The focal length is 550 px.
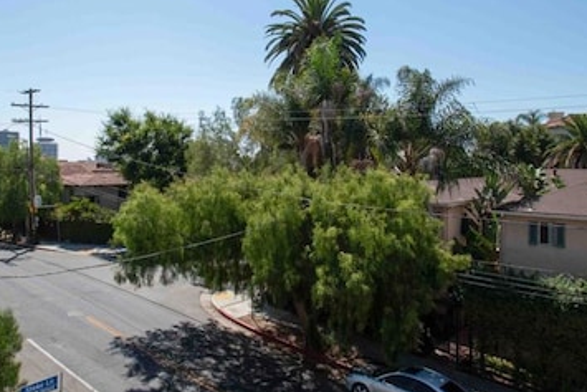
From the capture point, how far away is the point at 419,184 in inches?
692

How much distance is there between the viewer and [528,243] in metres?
22.3

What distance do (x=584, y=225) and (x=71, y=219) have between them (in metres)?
39.4

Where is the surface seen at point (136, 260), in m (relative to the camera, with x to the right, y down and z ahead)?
(-5.80, 2.34, 20.10)

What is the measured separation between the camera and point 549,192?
77.5 feet

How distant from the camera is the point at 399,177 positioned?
17841mm

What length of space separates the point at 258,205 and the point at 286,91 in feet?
26.9

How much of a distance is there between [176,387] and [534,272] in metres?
12.9

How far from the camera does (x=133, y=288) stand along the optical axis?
3003 cm

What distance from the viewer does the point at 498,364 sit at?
20238mm

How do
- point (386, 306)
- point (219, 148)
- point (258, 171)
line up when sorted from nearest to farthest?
point (386, 306) → point (258, 171) → point (219, 148)

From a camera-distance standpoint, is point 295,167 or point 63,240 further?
point 63,240

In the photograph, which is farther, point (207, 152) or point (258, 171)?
point (207, 152)

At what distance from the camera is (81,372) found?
18.4 m

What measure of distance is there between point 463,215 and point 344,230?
1321 centimetres

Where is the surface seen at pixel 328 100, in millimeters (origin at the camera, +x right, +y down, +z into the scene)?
(1452, -4141, 23524)

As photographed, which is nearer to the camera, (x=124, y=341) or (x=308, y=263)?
(x=308, y=263)

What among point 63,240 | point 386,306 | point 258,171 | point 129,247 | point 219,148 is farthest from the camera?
point 63,240

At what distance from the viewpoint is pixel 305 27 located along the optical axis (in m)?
35.7

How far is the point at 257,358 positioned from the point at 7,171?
111 feet

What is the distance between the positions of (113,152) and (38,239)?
9979 millimetres

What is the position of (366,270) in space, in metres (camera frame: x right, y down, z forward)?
(2.00, 2.05, 15.86)

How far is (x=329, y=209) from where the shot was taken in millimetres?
16808
